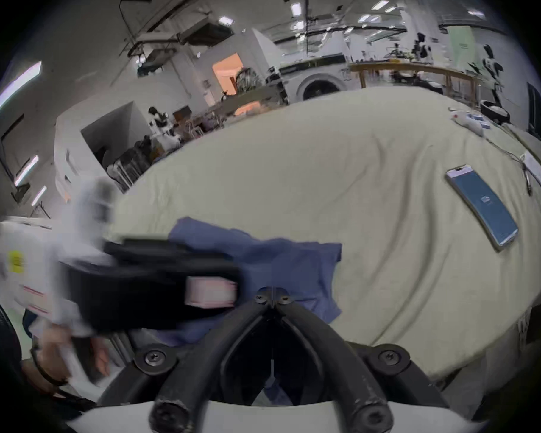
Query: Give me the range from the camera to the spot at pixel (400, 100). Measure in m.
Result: 0.436 m
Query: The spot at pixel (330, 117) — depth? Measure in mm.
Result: 470 mm
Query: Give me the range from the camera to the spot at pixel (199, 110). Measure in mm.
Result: 5103 mm
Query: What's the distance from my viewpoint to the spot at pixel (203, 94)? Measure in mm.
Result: 4740 mm
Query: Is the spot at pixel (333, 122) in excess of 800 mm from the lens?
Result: no
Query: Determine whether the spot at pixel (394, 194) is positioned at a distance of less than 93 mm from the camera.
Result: no
